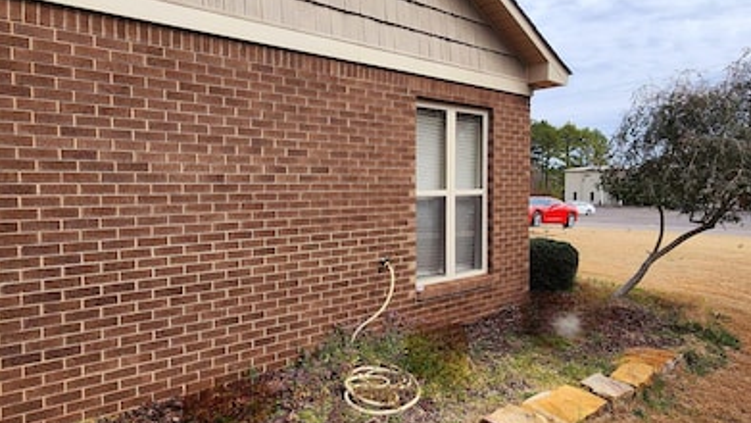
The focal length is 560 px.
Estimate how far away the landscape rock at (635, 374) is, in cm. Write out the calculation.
Edge pixels: (617, 367), (651, 380)
Physical size ~ 30.7 cm
Apparent size = sqrt((651 - 617)**2 + (380 - 367)**2) = 36 px
Depth = focal length * physical size / apparent size = 560 * 30.7 / 36 = 477.6 cm
